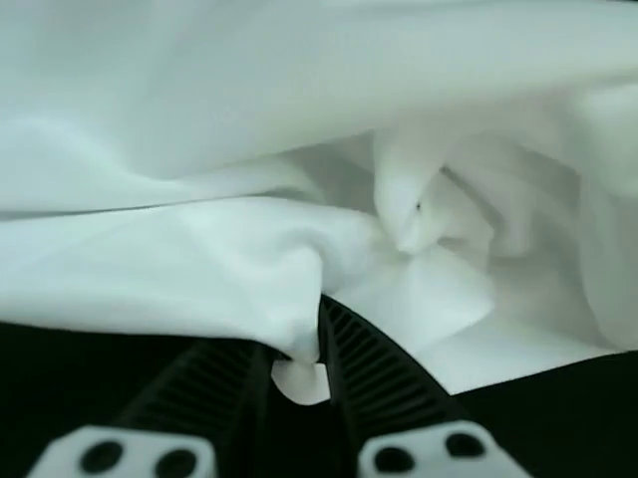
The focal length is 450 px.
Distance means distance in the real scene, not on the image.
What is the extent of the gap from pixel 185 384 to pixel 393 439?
0.054m

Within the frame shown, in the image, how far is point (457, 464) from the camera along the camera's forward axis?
0.090 meters

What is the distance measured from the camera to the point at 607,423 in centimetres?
17.2

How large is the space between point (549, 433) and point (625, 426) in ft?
0.096

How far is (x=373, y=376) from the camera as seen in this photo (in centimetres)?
11.8

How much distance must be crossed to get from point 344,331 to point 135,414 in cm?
6.1

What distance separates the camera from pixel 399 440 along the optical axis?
0.096 meters

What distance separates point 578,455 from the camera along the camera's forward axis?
0.176 meters

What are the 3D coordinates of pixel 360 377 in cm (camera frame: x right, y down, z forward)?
(1.2, 3.8, 11.8)

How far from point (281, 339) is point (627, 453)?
0.482 ft

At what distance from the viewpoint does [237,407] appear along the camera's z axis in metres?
0.111

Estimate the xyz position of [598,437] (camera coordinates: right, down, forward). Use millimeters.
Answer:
(109, 79, 174)

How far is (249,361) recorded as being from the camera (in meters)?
0.128

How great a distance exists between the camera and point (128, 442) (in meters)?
0.094

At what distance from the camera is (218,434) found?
0.103 metres

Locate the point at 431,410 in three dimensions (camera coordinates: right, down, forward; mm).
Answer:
(27, 41, 107)
